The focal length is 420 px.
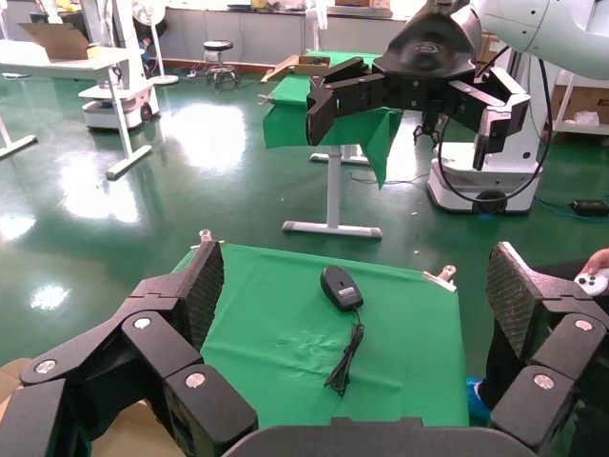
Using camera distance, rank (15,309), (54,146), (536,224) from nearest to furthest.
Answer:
(15,309) → (536,224) → (54,146)

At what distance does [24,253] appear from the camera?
210.6cm

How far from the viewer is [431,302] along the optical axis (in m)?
0.803

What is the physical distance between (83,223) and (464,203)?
219.5cm

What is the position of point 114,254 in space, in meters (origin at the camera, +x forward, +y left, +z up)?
(2.120, 0.943, -0.131)

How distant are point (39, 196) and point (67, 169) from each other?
14.20 inches

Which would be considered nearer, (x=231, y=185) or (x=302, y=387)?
(x=302, y=387)

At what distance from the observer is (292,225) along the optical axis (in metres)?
2.310

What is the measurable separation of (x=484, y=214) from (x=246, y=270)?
203.9cm

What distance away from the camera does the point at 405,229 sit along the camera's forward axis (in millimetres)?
2342

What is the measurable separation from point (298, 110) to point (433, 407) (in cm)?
139.9

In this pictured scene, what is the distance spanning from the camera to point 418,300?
0.806 metres

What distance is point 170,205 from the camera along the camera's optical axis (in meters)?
2.533

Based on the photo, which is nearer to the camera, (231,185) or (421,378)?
(421,378)

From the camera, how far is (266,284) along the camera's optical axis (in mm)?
841

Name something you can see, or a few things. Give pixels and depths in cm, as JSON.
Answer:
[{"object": "black mouse", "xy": [342, 287], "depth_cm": 80.5}]

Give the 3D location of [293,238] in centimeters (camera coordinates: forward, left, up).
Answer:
(226.2, 5.6, -5.5)

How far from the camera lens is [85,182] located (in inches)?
108.11
